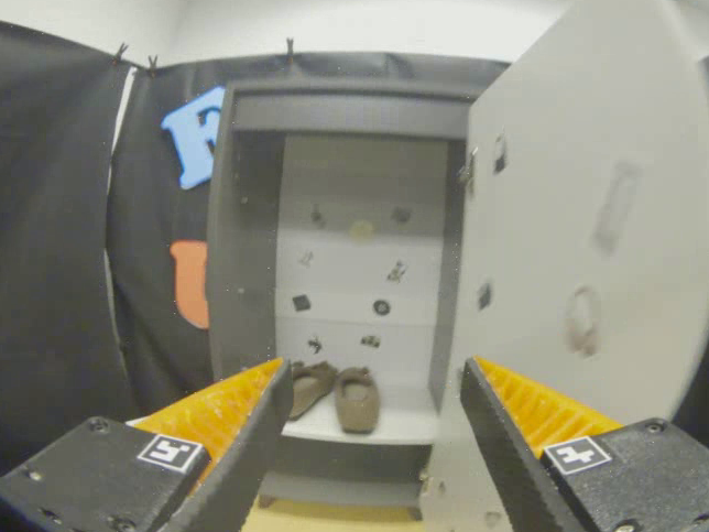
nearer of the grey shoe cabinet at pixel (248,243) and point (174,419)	Point (174,419)
